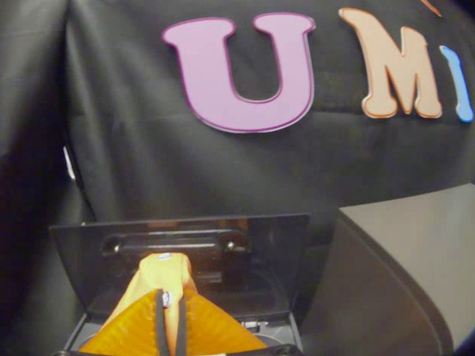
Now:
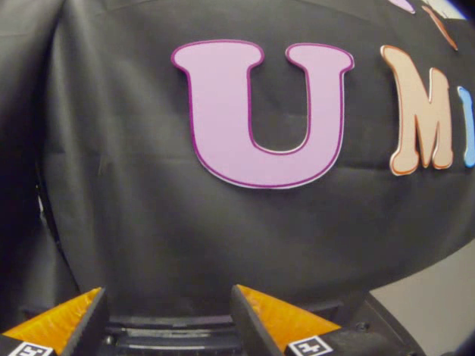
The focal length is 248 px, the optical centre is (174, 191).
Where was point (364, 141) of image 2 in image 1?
[336, 90]
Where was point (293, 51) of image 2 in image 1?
[259, 21]
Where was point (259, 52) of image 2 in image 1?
[231, 25]
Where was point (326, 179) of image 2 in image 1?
[305, 123]
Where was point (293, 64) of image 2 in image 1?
[260, 31]
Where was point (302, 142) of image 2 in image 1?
[277, 91]
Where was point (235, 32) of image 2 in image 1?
[211, 11]
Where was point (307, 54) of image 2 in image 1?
[271, 22]
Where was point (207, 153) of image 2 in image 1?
[200, 107]
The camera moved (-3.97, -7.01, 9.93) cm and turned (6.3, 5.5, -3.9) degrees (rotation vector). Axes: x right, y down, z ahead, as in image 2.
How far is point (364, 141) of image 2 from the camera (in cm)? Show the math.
Same point in image 1: (336, 90)
Lens distortion: too large to triangulate
Estimated depth ≈ 35.3 cm
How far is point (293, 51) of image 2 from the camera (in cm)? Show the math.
Same point in image 1: (259, 21)
Lens distortion: too large to triangulate
Estimated depth ≈ 32.3 cm
